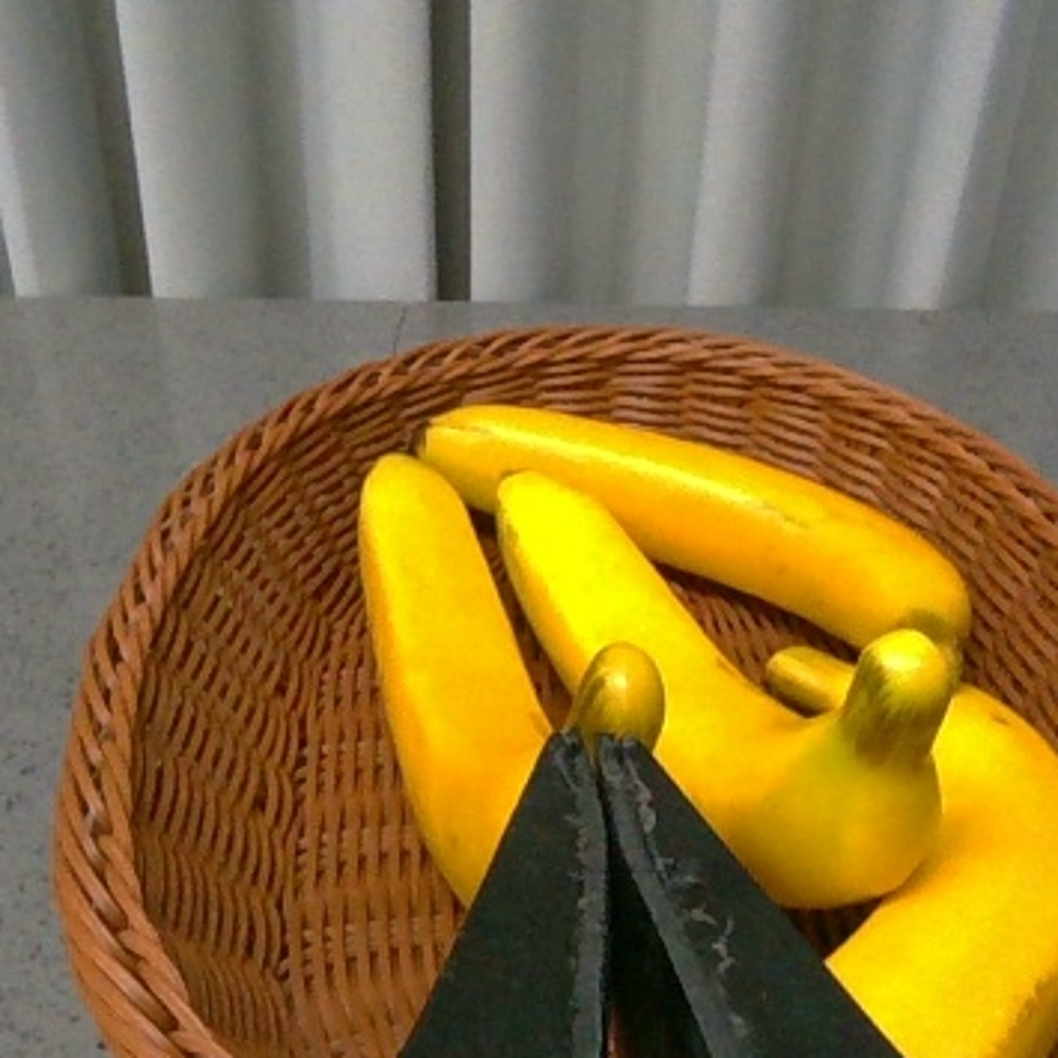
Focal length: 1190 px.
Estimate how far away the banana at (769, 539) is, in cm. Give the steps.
Real size ≈ 17.5 cm
Edge pixels: (437, 418), (969, 612)
Size in pixels = sqrt((969 - 437)^2 + (612 - 418)^2) = 566 px
Distance from the camera = focal length * real size / size in pixels = 1190 * 17.5 / 566 = 36.8 cm
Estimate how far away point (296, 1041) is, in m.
0.246
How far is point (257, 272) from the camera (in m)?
0.651
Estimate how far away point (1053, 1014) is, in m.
0.214
